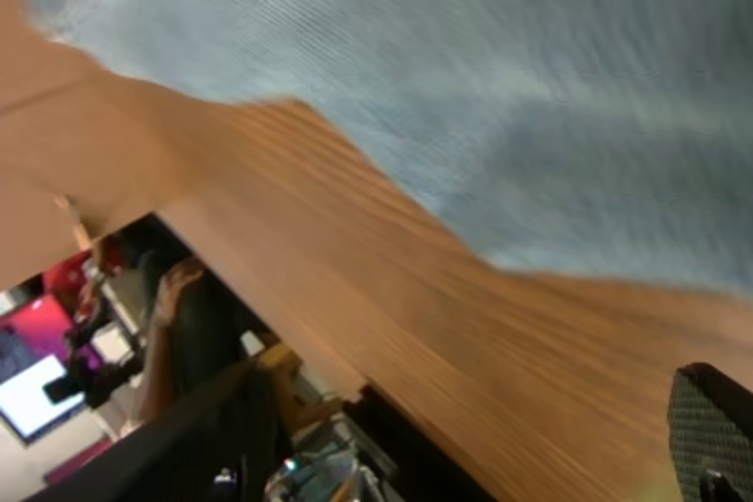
distance gripper fingertips→the denim seen at (631,37) in cm? Number only.
Answer:
6.6
